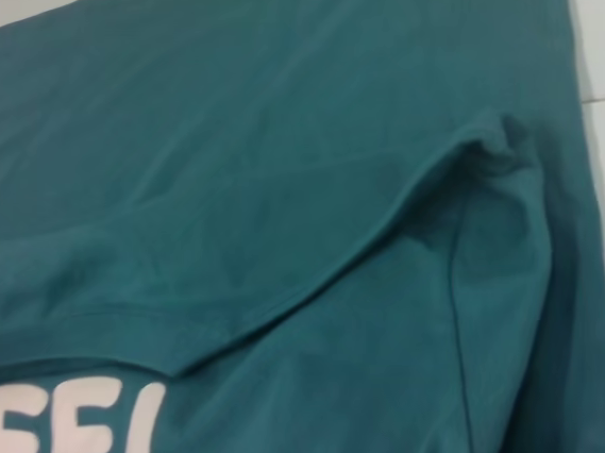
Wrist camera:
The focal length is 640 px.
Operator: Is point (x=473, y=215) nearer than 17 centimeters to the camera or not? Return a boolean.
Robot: false
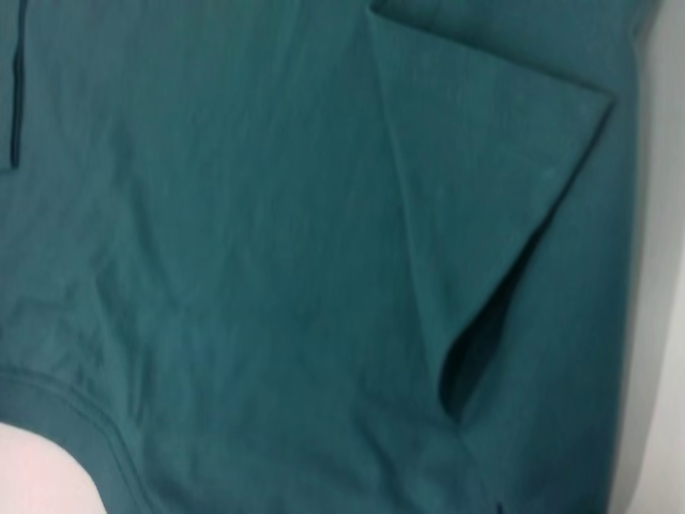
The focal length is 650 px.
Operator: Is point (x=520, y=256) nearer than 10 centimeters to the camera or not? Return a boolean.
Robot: false
